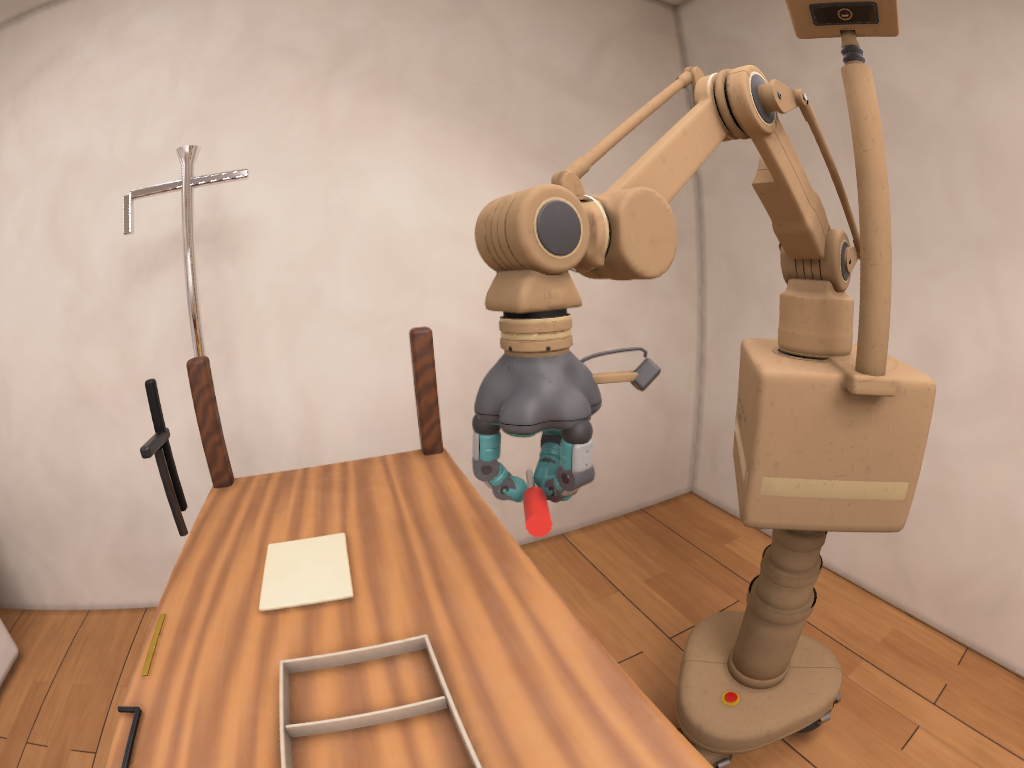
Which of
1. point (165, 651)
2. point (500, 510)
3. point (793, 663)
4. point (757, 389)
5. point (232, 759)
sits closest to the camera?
point (232, 759)

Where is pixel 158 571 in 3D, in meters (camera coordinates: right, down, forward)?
(-1.513, 0.802, 1.439)

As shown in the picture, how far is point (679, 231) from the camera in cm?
206.1

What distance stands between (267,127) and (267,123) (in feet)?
0.05

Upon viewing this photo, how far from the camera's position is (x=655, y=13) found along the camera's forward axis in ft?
5.80

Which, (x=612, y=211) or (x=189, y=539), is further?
(x=189, y=539)

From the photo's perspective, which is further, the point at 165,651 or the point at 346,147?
the point at 346,147

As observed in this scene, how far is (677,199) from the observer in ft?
6.63

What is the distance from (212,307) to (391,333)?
0.69m

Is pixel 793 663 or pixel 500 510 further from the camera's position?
pixel 500 510

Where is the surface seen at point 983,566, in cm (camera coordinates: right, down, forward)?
(163.0, 63.1, 88.6)

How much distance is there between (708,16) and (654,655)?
2825 millimetres

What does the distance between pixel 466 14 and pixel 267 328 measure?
1501 millimetres

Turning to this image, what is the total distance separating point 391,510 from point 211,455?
18.15 inches

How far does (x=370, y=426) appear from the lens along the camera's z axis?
1.70 m

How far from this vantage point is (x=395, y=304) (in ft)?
5.39

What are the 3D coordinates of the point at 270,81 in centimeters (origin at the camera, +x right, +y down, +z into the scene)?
(-89.0, -111.4, 127.0)

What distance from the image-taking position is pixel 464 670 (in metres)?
0.44

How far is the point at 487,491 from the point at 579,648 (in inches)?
59.22

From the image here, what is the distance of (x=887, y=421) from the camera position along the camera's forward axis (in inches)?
22.12

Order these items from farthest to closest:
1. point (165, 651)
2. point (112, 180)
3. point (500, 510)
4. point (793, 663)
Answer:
point (500, 510)
point (112, 180)
point (793, 663)
point (165, 651)

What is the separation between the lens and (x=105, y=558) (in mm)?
1327

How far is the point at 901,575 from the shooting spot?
122.2cm
